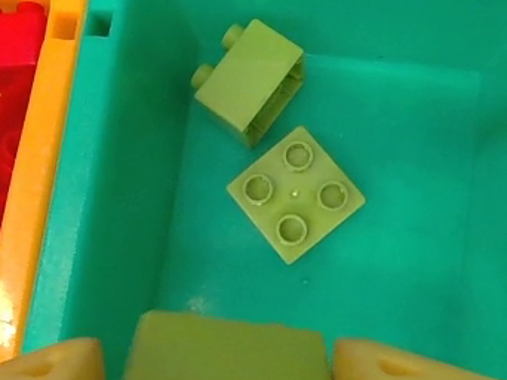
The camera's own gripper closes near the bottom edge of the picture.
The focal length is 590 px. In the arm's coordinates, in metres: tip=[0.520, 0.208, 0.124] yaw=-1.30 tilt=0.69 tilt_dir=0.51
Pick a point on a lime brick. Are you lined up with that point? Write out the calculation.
Lime brick: at (227, 371)
Where the gripper would land, going straight down: (217, 367)
Gap right in the image ≈ 0.003 m
Gap up in the image ≈ 0.001 m
Image right, in the arm's axes = (cos(yaw), sin(yaw)) = (cos(-1.30), sin(-1.30)) = (0.267, -0.964)
Image up, in the arm's axes = (-sin(yaw), cos(yaw)) = (0.964, 0.267)
Move = gap right * image right + gap up * image up = 0.003 * (0.267, -0.964) + 0.001 * (0.964, 0.267) = (0.002, -0.003) m
Goal = tip + move = (0.520, 0.208) + (0.002, -0.003) = (0.522, 0.205) m
Length of the move = sqrt(0.002^2 + (-0.003)^2) = 0.004 m
Lined up (within 0.02 m)? 0.004 < 0.02, so yes
